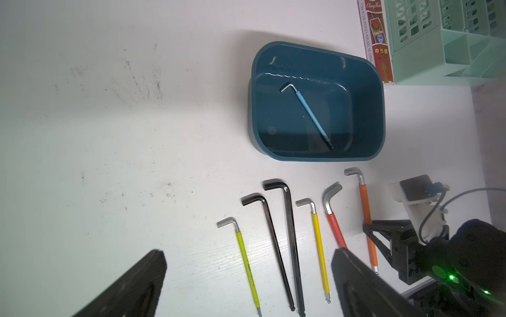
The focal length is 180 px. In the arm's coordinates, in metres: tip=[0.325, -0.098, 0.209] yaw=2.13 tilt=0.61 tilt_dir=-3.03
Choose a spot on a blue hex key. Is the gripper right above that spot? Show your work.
Blue hex key: at (311, 115)
Going straight down, the gripper lands at: (215, 199)
Offset right in the picture ≈ 0.177 m
Offset up in the picture ≈ 0.140 m
Picture right, in the arm's axes = (cos(yaw), sin(yaw)) = (cos(2.13), sin(2.13)) = (-0.531, 0.848)
Picture up, in the arm's axes = (-sin(yaw), cos(yaw)) = (-0.848, -0.531)
Move = offset right × picture right + offset up × picture up = 0.177 × (-0.531, 0.848) + 0.140 × (-0.848, -0.531) = (-0.213, 0.076) m
Target = tip + move = (0.325, -0.098) + (-0.213, 0.076) = (0.112, -0.022) m
Length of the move = √((-0.213)² + 0.076²) = 0.226 m
Lined up (within 0.02 m)? 0.226 ≥ 0.02, so no
